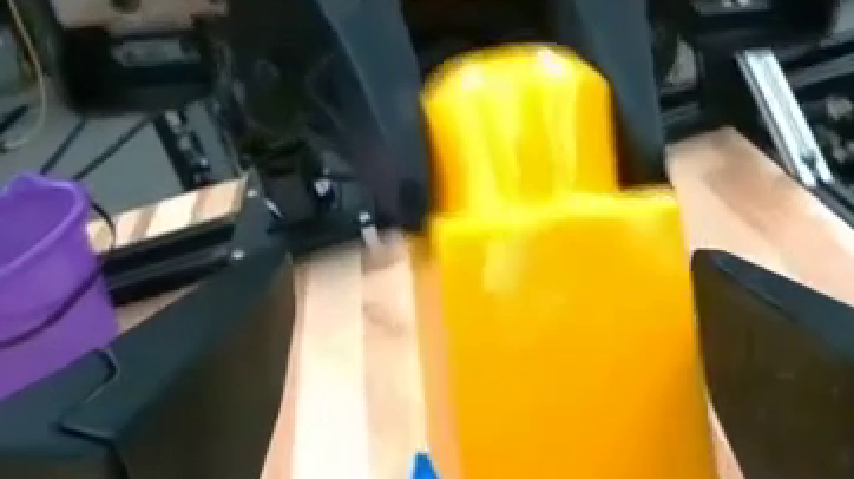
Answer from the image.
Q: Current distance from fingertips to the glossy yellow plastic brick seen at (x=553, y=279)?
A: Approximately 0.8 in.
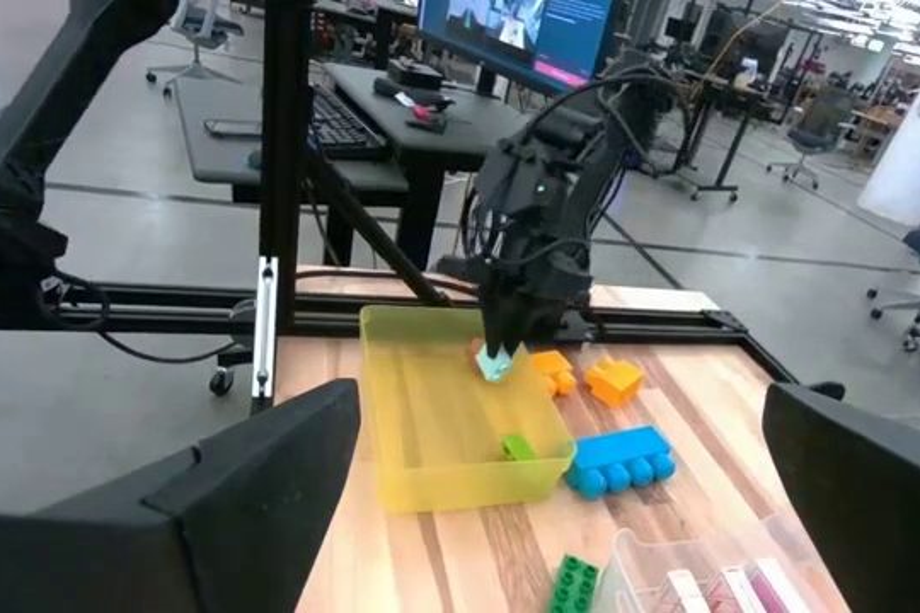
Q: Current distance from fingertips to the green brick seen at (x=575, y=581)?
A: Approximately 16.2 in.
